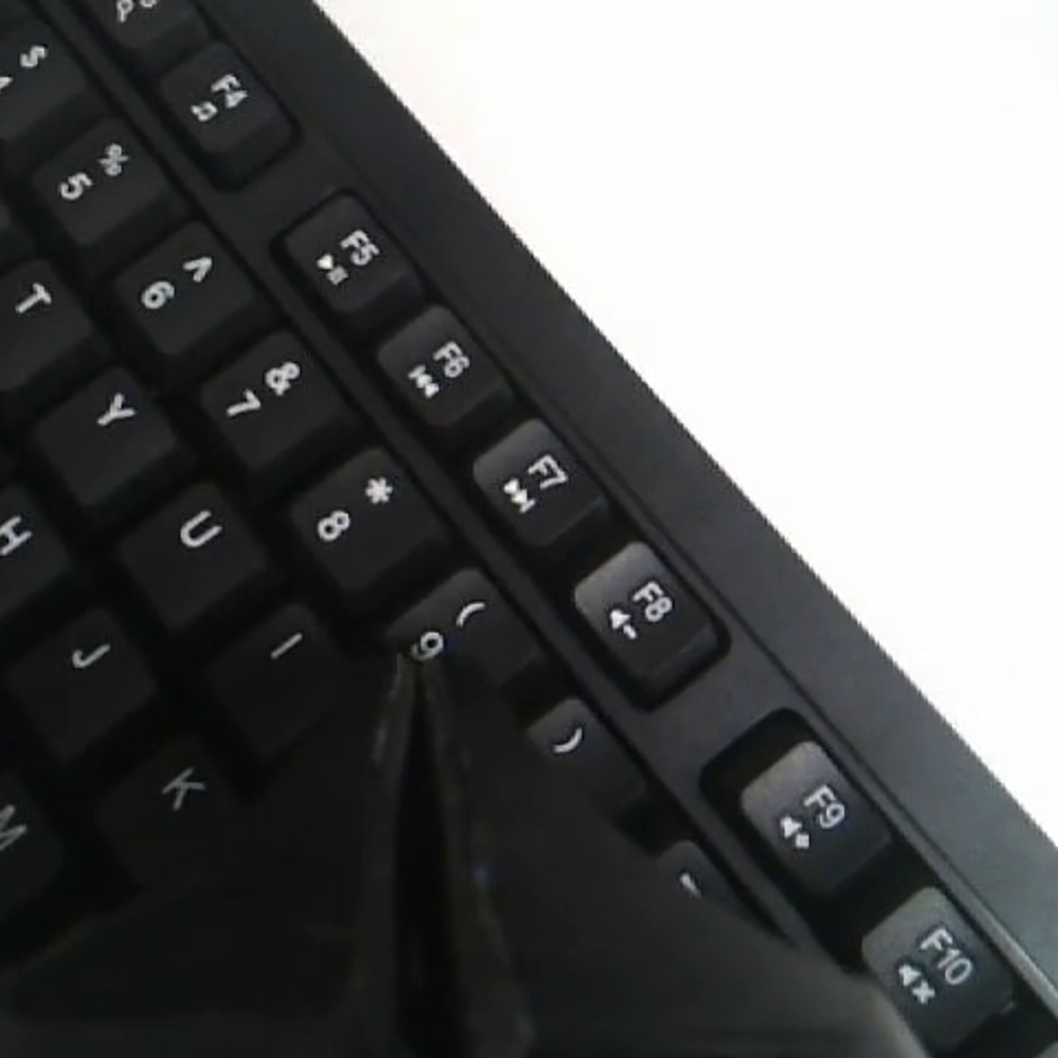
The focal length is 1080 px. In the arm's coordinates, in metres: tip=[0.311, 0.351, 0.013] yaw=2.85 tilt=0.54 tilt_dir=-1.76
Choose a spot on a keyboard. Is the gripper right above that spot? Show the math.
Keyboard: at (142, 395)
Where the gripper would land: (416, 788)
Gap right in the image ≈ -0.035 m
Gap up in the image ≈ 0.047 m
Image right, in the arm's axes = (cos(yaw), sin(yaw)) = (cos(2.85), sin(2.85)) = (-0.958, 0.287)
Image up, in the arm's axes = (-sin(yaw), cos(yaw)) = (-0.287, -0.958)
Move = gap right · image right + gap up · image up = -0.035 · (-0.958, 0.287) + 0.047 · (-0.287, -0.958) = (0.020, -0.055) m
New position = tip + move = (0.311, 0.351) + (0.020, -0.055) = (0.331, 0.296) m
Distance to move = √(0.020² + (-0.055)²) = 0.059 m
Lined up (within 0.02 m)? 0.059 ≥ 0.02, so no
